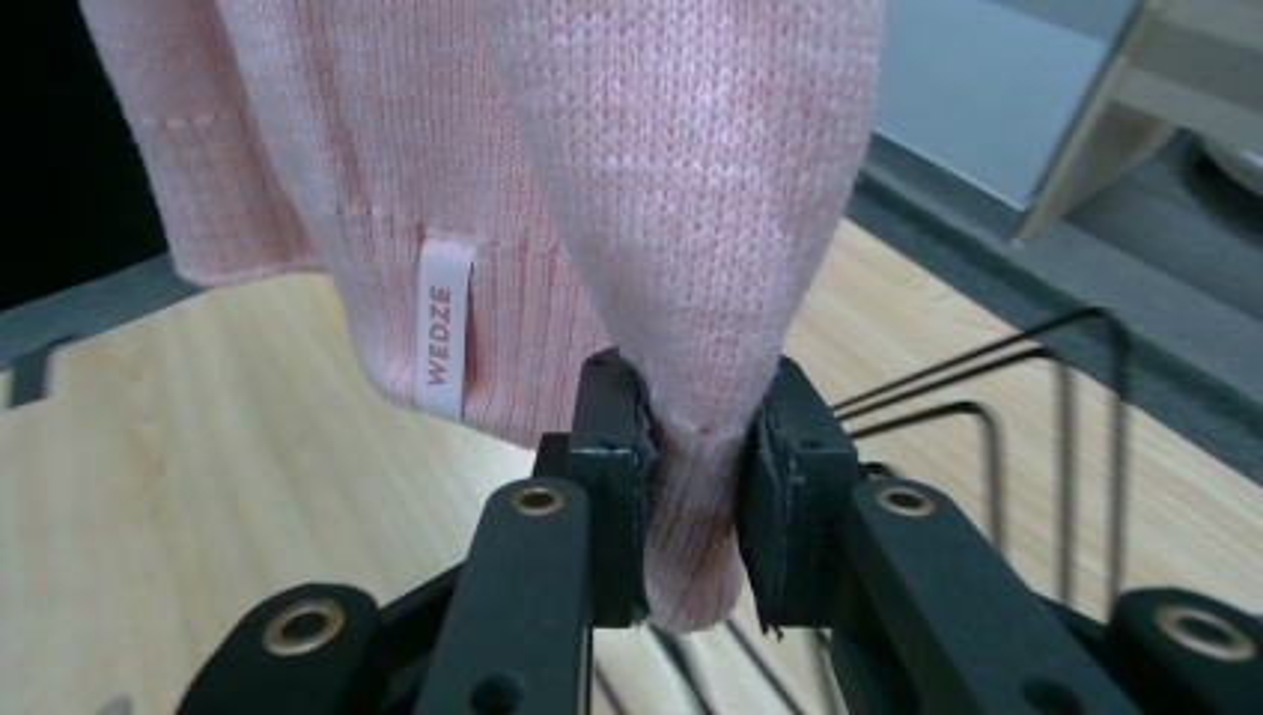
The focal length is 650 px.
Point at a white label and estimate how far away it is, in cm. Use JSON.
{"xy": [445, 326], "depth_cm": 15.1}
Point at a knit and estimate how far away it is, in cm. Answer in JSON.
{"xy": [692, 493], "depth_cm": 9.2}
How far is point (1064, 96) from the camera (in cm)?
115.3
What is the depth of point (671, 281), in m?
0.078
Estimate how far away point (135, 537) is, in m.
0.336
